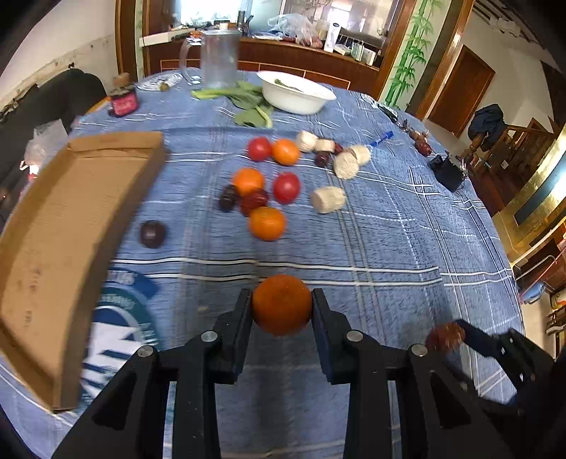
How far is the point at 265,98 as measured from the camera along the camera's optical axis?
1.124 feet

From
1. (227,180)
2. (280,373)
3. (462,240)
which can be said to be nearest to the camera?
(280,373)

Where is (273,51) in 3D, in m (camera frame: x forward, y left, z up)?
(0.658, 0.035, 0.781)

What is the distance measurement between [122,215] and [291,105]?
0.313m

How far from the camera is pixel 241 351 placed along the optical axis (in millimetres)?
78

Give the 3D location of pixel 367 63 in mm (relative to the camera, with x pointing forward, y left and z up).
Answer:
(636, -358, 730)

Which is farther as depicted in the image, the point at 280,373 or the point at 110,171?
the point at 110,171

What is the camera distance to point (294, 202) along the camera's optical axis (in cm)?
23.0

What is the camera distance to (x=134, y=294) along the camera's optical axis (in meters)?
0.146

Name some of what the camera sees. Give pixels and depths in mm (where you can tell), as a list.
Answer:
- clear jug [219,58]
- open cardboard box [76,226]
- dark jar [123,102]: 275 mm
- white bowl [295,93]: 297 mm
- date [444,337]: 117 mm

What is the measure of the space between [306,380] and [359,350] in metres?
0.096

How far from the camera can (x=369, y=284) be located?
0.626ft

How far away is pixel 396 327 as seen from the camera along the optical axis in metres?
0.169

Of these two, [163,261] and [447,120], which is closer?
[163,261]

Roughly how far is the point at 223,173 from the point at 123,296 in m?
0.168

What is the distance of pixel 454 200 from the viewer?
0.314 metres

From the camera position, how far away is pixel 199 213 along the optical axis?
20.1 cm

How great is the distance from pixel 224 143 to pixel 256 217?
0.489 feet
